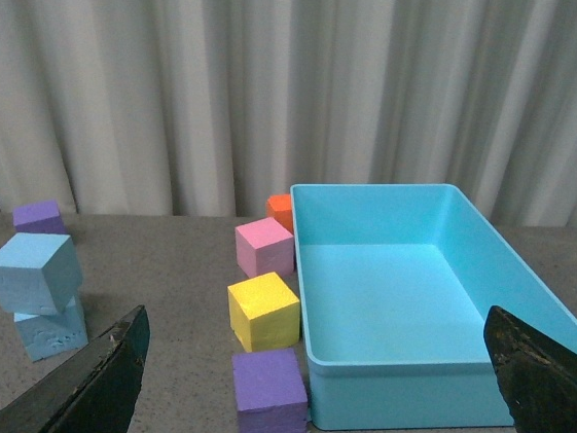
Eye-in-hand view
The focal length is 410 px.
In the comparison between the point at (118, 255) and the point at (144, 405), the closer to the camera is the point at (144, 405).
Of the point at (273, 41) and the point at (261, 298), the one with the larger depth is the point at (273, 41).
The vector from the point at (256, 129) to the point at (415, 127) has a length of 267 mm.
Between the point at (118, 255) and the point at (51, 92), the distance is 284 mm.
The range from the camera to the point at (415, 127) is 701 mm.
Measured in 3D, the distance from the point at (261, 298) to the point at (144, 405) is 155 mm.
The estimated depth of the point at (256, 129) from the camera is 691 mm.
